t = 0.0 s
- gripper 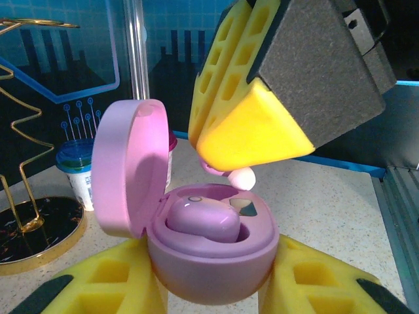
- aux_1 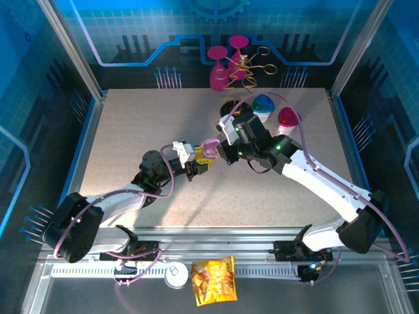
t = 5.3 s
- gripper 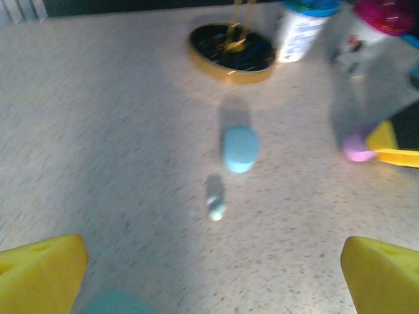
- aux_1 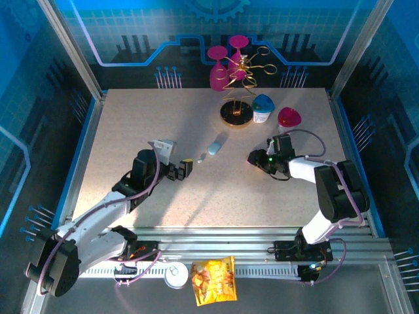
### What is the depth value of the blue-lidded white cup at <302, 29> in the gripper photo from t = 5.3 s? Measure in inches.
15.8

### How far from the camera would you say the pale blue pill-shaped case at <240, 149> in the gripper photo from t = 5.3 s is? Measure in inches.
11.4

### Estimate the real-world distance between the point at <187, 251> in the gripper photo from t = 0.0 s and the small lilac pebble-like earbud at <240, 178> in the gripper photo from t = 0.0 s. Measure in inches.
1.8

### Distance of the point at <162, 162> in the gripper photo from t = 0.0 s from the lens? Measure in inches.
4.1

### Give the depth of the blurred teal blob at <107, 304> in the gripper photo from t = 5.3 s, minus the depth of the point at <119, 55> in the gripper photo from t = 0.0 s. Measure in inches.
-21.9

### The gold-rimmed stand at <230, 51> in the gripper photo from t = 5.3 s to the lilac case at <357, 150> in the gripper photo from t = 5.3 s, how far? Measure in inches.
9.6

